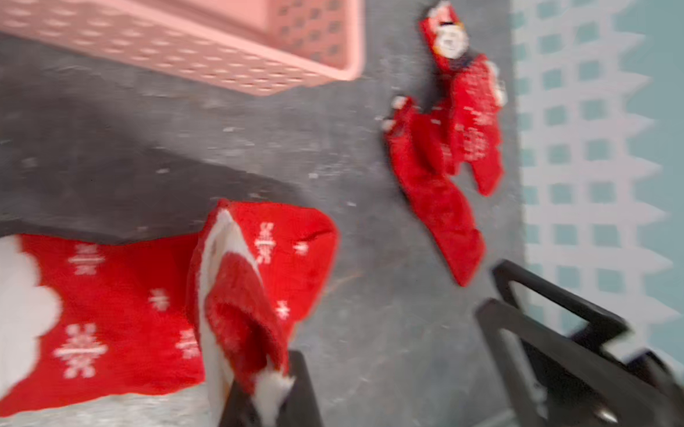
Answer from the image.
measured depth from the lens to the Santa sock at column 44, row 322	17 cm
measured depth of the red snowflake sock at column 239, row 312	9 cm
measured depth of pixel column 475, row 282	54 cm
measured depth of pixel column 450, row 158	44 cm
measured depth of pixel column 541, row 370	25 cm
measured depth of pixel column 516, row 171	68 cm
